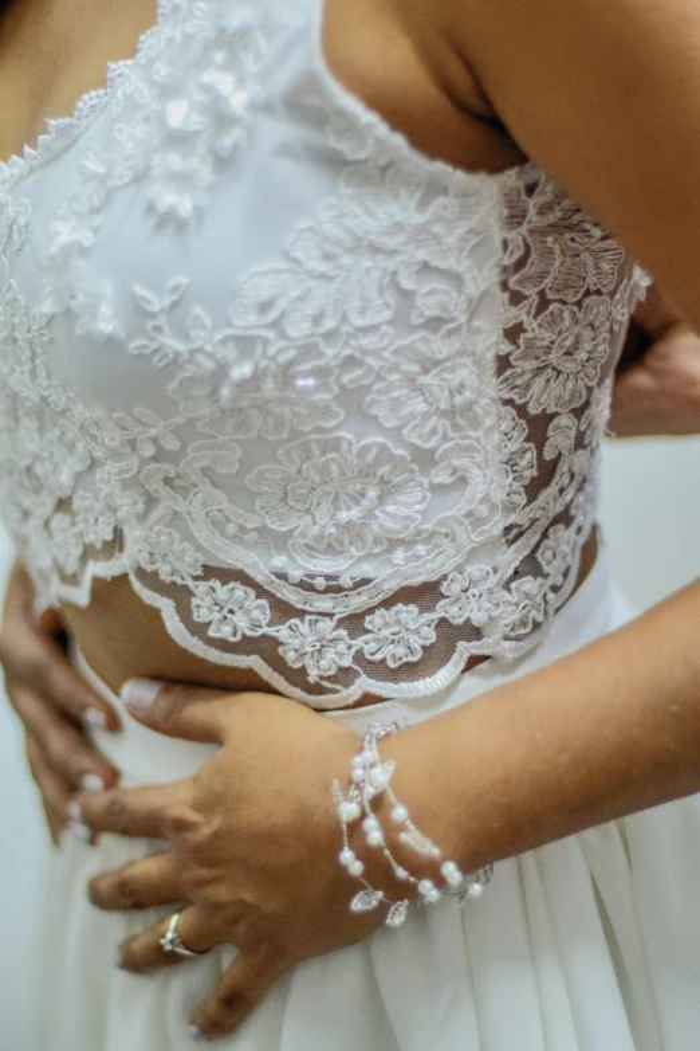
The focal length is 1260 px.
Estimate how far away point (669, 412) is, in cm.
65.1
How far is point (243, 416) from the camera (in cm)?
47.4
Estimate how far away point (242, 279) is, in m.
0.45
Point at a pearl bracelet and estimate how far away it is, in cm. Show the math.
Position in the image: (376, 838)
Edge pixels: (354, 757), (427, 902)
Span in pixels = √((427 - 354)² + (902 - 757)²) = 162 px
Physical span ≈ 6.0 cm
Distance from the camera = focal length × physical span / span in pixels = 1260 × 6.0 / 162 = 46.7 cm
